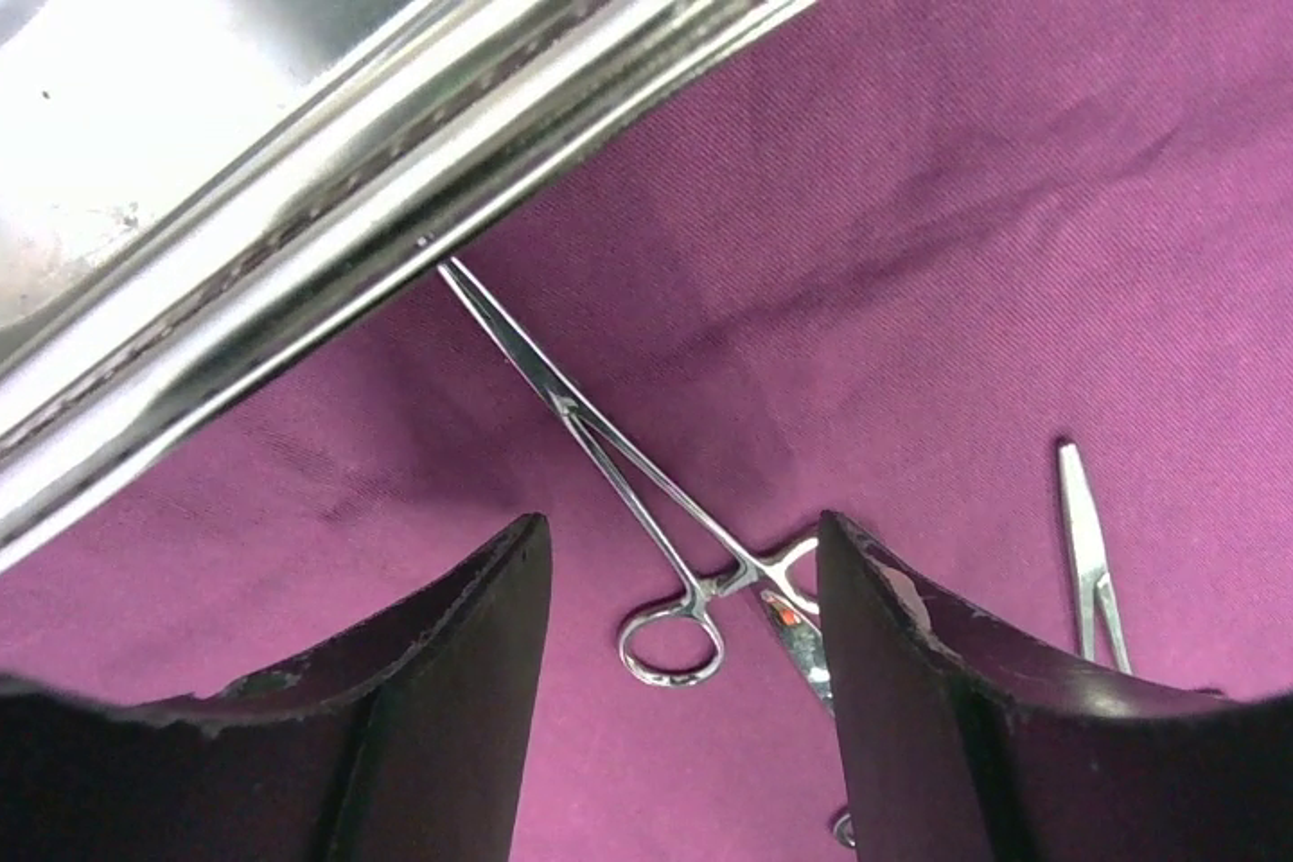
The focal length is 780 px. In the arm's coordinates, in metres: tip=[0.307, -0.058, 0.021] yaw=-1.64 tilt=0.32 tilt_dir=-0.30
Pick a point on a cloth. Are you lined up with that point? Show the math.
Cloth: at (999, 225)
Going straight down, the gripper lands at: (677, 500)
Error right in the image ≈ 0.053 m
Error up in the image ≈ 0.055 m
Image right, in the arm's axes = (cos(yaw), sin(yaw)) = (cos(-1.64), sin(-1.64)) = (-0.069, -0.998)
Image up, in the arm's axes = (-sin(yaw), cos(yaw)) = (0.998, -0.069)
Move = error right * image right + error up * image up = 0.053 * (-0.069, -0.998) + 0.055 * (0.998, -0.069) = (0.051, -0.057) m
Goal = tip + move = (0.307, -0.058) + (0.051, -0.057) = (0.358, -0.115) m
Length of the move = sqrt(0.051^2 + (-0.057)^2) = 0.076 m
Lined up (within 0.02 m)? 0.076 >= 0.02, so no
